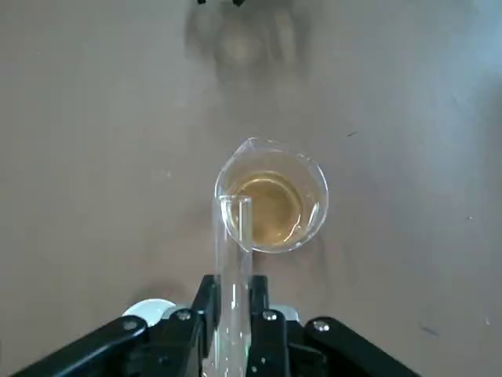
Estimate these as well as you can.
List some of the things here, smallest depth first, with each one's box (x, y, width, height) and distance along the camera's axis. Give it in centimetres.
- white round object: [122, 298, 54, 29], 26.1 cm
- clear glass beaker: [214, 137, 115, 116], 28.1 cm
- brown liquid: [231, 171, 76, 75], 29.0 cm

